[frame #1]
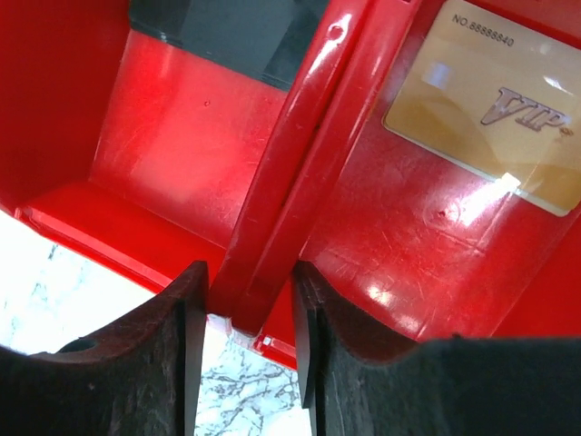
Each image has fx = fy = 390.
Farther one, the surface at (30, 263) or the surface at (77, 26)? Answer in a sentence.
Out of the surface at (30, 263) and the surface at (77, 26), the one further from the camera is the surface at (30, 263).

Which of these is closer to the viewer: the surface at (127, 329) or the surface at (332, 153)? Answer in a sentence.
Of the surface at (332, 153) and the surface at (127, 329), the one nearer the lens is the surface at (127, 329).

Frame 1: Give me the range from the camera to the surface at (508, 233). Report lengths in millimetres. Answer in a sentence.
The surface at (508, 233) sits 175 mm from the camera.

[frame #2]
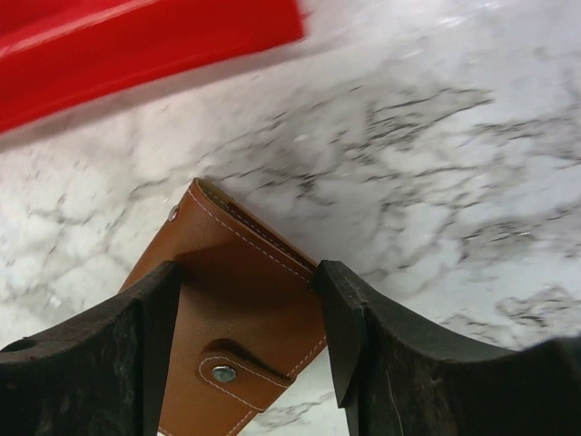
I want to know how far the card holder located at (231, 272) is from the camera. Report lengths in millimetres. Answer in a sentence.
The camera is separated from the card holder located at (231, 272) by 142 mm.

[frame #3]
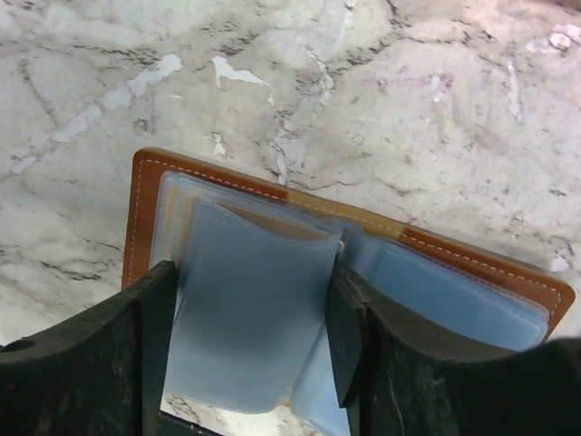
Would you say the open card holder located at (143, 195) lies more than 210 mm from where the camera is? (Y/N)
N

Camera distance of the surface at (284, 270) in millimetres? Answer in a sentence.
The distance from the camera to the surface at (284, 270) is 135 mm.

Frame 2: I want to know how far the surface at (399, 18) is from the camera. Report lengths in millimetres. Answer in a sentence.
The surface at (399, 18) lies at roughly 125 mm from the camera.

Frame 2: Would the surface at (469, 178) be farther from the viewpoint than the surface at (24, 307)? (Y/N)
N

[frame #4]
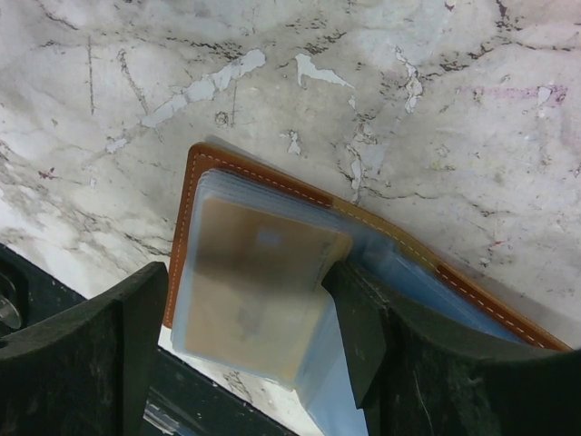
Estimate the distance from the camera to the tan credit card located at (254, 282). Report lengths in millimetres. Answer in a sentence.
Relative to the camera, the tan credit card located at (254, 282) sits at a depth of 153 mm.

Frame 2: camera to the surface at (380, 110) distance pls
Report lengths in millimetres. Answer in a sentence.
Relative to the camera, the surface at (380, 110) sits at a depth of 135 mm.

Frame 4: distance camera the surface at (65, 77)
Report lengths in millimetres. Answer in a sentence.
Seen from the camera, the surface at (65, 77) lies at a depth of 168 mm.

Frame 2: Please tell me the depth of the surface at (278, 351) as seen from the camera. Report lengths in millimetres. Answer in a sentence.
The surface at (278, 351) sits 152 mm from the camera.

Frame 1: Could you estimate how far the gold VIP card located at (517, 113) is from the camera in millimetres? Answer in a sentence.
From the lens, the gold VIP card located at (517, 113) is about 161 mm away.

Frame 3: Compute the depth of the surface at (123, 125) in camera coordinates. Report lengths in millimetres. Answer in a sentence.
The distance from the camera to the surface at (123, 125) comes out to 144 mm.

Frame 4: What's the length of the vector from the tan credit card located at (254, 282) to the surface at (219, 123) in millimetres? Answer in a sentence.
A straight line from the tan credit card located at (254, 282) to the surface at (219, 123) would be 63 mm long.

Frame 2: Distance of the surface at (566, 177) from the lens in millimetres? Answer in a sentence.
The surface at (566, 177) has a depth from the camera of 136 mm.

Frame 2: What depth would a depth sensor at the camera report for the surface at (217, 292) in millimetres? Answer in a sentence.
Relative to the camera, the surface at (217, 292) sits at a depth of 144 mm.

